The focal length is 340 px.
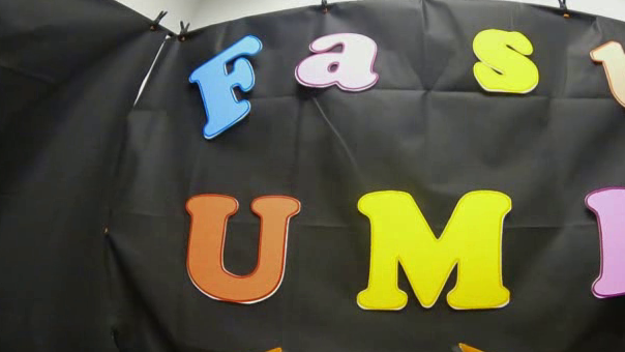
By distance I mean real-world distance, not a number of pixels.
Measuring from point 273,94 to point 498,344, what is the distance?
0.888m

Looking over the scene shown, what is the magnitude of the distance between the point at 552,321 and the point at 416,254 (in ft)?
1.249

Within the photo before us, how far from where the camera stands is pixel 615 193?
53.4 cm

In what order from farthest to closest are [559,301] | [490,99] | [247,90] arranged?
[247,90] → [490,99] → [559,301]

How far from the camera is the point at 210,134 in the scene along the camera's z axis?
2.852ft

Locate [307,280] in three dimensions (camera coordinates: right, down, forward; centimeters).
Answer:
(-1.6, 26.0, 70.3)

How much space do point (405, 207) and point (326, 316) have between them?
0.327 metres

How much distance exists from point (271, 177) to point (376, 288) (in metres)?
0.379

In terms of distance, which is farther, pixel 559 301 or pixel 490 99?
pixel 490 99

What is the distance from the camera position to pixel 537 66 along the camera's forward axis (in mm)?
714

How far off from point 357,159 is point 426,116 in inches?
8.05

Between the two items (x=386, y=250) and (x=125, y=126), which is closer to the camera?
(x=386, y=250)

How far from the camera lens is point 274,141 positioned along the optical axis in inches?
31.97

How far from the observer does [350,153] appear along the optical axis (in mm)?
755

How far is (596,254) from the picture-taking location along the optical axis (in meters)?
0.523

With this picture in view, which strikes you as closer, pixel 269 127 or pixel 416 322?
pixel 416 322

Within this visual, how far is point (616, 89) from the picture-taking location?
0.578m

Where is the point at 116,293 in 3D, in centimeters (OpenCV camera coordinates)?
(-57.6, 34.2, 76.4)

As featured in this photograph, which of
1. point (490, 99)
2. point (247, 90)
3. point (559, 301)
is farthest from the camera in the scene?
point (247, 90)

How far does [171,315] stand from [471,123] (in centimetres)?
93.7

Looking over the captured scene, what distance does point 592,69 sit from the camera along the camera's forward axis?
63.1 centimetres

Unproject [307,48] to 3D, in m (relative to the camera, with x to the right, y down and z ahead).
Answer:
(-0.027, -0.405, 0.866)

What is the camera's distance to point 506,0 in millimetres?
781
